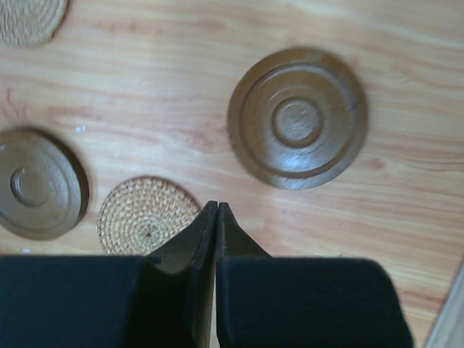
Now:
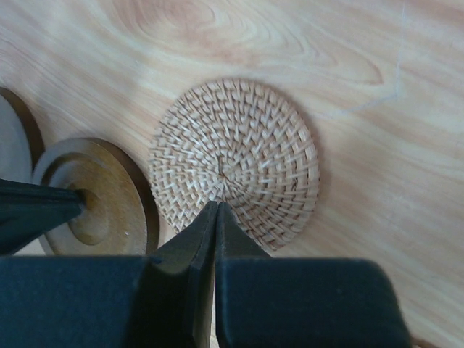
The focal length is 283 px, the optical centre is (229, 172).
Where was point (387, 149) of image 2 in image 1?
out of view
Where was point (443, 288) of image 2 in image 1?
out of view
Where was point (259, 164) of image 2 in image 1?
out of view
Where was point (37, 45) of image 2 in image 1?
out of view
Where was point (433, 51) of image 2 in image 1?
out of view
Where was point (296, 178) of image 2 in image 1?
out of view
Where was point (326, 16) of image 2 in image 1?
out of view
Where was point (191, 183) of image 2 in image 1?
out of view
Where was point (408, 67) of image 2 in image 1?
out of view
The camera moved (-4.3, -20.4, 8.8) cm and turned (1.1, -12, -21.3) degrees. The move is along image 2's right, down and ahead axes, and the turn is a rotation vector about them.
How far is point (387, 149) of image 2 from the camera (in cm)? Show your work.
Same point in image 1: out of view, so can't triangulate
Estimated depth ≈ 12.4 cm
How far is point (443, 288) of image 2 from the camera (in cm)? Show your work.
Same point in image 1: out of view, so can't triangulate
Estimated depth ≈ 12.4 cm
